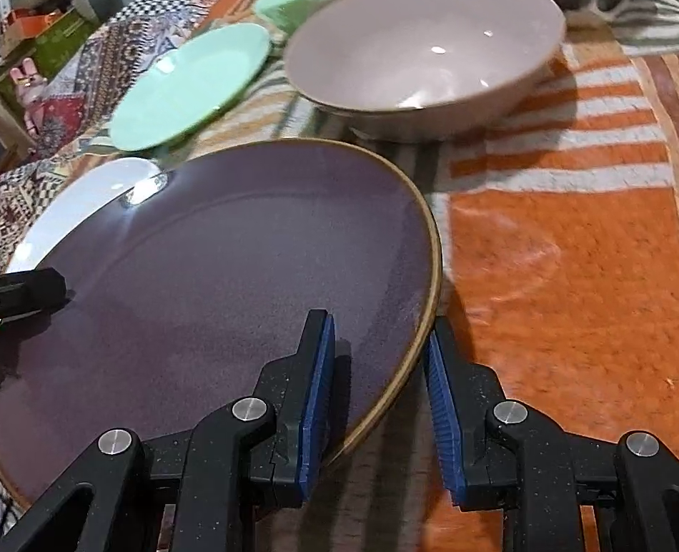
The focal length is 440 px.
Q1. Please report the distance between the lens and the surface at (59, 413).
[1] 4 inches
[2] 6 inches
A1. 2

Q2. Along the viewing direction, how far away is the surface at (504, 283)?
[1] 7 inches
[2] 5 inches
A2. 1

Q3. The surface at (73, 171) vs the surface at (119, 249): is the first one nearer the camera?
[1] Yes
[2] No
A3. 2

Q4. Going by depth from the camera, is the surface at (11, 181) the nearer one relative to the surface at (542, 229)?
[1] No
[2] Yes
A4. 1

